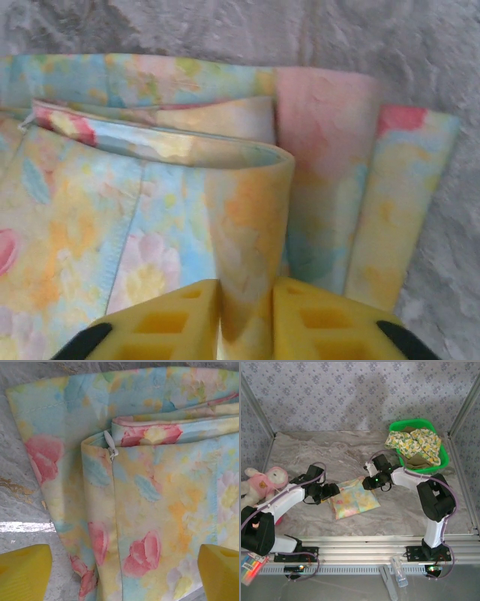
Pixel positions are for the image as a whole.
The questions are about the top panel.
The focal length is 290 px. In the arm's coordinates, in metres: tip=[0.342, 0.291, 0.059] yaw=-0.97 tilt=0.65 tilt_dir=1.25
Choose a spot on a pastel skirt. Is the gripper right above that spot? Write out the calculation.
Pastel skirt: pixel (150, 217)
Where the gripper would land: (244, 290)
Error right in the image ~ -0.056 m
Error up in the image ~ 0.021 m
Image right, in the arm's axes = (cos(yaw), sin(yaw)) = (cos(-0.97), sin(-0.97)) = (0.565, -0.825)
Image up, in the arm's axes = (-sin(yaw), cos(yaw)) = (0.825, 0.565)
Move = error right * image right + error up * image up = -0.056 * (0.565, -0.825) + 0.021 * (0.825, 0.565) = (-0.014, 0.058) m
Goal = tip + move = (0.342, 0.291) + (-0.014, 0.058) = (0.328, 0.349) m
Length of the move = sqrt((-0.014)**2 + 0.058**2) = 0.060 m
Lined up (within 0.02 m)? 0.060 >= 0.02, so no
